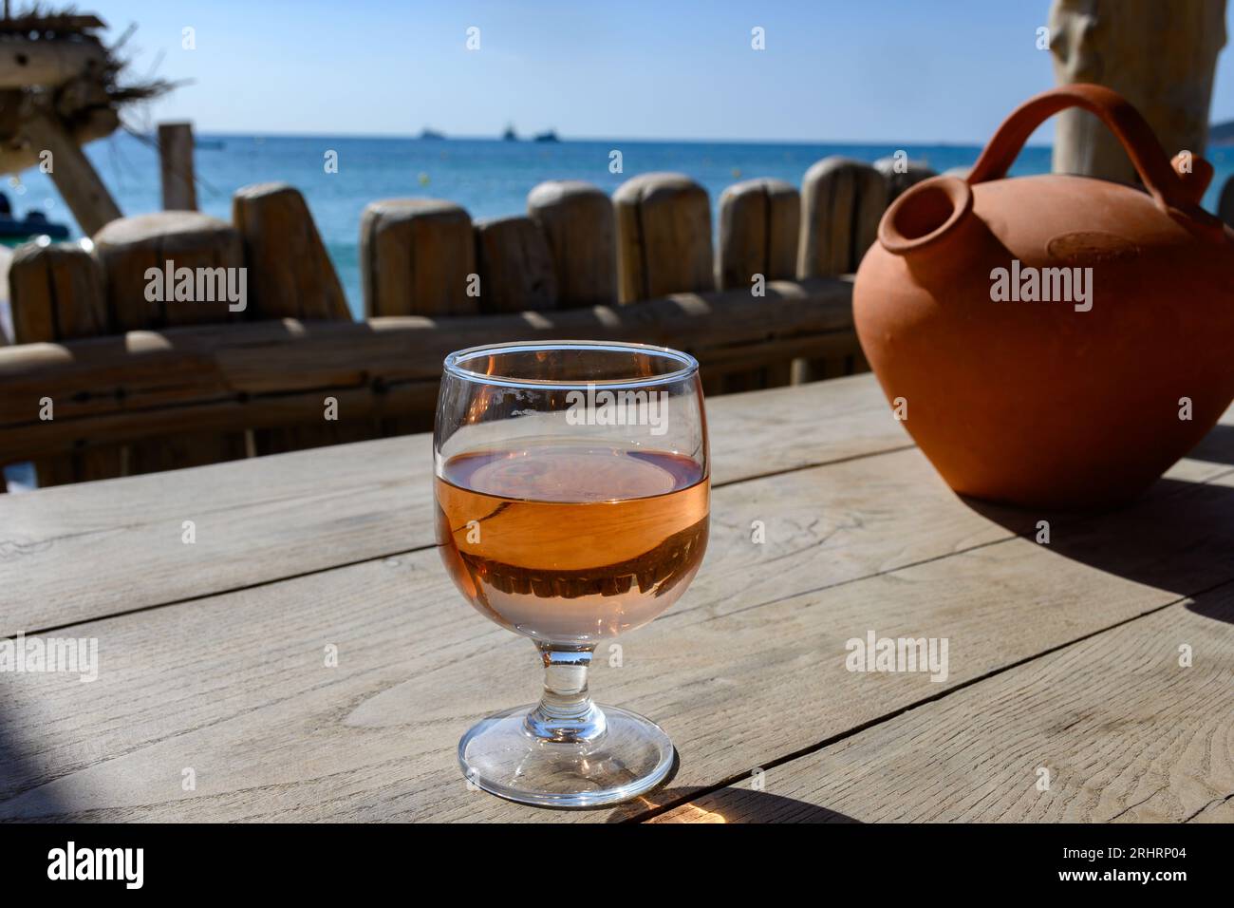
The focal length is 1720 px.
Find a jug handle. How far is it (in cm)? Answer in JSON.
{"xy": [1117, 125], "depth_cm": 72.4}
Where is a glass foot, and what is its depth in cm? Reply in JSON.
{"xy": [566, 761], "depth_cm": 50.5}
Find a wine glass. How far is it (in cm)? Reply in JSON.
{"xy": [570, 541], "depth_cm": 47.0}
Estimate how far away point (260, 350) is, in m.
1.069
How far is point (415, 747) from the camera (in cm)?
51.8
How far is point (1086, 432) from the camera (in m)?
0.724
